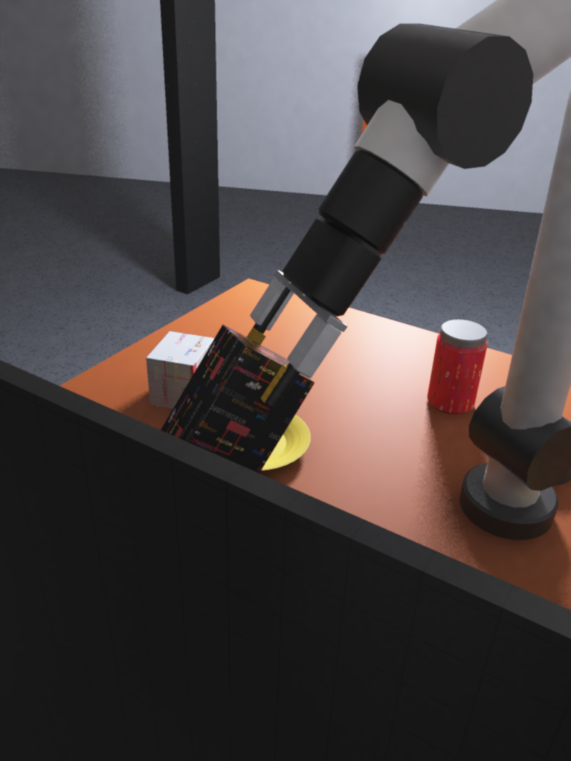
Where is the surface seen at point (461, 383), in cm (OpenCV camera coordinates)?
(27.3, 0.4, 106.2)

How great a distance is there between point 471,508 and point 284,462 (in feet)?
0.842

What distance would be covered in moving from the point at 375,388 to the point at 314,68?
3459mm

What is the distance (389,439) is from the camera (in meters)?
1.036

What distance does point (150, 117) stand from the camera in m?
4.383

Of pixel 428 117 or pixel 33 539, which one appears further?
pixel 33 539

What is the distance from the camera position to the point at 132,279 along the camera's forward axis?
321.4cm

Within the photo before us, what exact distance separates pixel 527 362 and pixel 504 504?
0.206 metres

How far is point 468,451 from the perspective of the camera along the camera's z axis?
40.05 inches

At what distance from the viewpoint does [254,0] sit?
393.6cm

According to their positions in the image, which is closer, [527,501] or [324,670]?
[324,670]

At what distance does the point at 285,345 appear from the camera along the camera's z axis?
1274 millimetres

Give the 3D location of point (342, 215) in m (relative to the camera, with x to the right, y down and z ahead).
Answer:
(0.044, -0.128, 0.530)

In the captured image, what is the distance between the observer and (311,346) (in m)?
0.520

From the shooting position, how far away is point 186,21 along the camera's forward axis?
2553 millimetres

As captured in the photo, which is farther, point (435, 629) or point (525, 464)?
point (525, 464)

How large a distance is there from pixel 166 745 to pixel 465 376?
0.653 metres

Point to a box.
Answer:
(236, 402)
